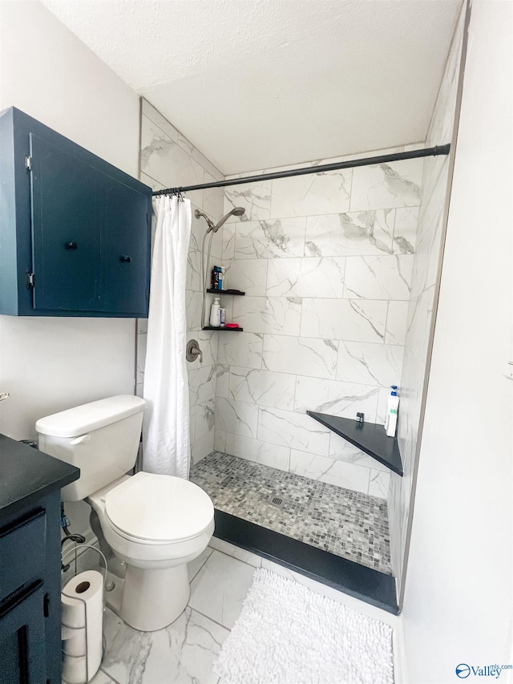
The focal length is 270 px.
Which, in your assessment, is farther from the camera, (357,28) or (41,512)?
(357,28)

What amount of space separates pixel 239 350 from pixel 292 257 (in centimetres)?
86

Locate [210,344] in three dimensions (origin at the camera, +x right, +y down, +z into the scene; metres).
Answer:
(-0.38, 0.02, 2.27)

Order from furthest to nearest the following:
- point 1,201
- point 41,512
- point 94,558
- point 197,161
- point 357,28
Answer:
1. point 197,161
2. point 94,558
3. point 357,28
4. point 1,201
5. point 41,512

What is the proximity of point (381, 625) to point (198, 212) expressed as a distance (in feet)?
8.00

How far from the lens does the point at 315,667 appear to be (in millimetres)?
1018

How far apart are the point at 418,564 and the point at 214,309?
1823 millimetres

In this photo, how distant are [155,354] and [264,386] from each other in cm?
98

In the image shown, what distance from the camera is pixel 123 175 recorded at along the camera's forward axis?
4.17 ft

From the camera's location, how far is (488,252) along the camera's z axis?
0.57 m

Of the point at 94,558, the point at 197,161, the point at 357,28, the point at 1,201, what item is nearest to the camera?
the point at 1,201

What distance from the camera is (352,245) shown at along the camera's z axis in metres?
1.90

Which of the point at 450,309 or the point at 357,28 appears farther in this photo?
the point at 357,28

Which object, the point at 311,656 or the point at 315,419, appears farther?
the point at 315,419

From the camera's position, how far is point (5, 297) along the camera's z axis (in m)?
0.95

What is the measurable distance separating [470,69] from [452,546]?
4.27ft

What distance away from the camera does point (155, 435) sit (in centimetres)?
153

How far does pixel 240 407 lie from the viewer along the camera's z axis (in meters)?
2.31

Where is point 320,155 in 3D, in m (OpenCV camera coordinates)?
(0.45, -1.32, 1.94)

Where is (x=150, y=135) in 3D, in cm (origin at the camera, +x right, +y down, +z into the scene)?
(-61, -119, 157)

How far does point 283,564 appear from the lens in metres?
1.36

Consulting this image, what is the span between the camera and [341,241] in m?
1.92

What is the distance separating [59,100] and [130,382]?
4.38ft
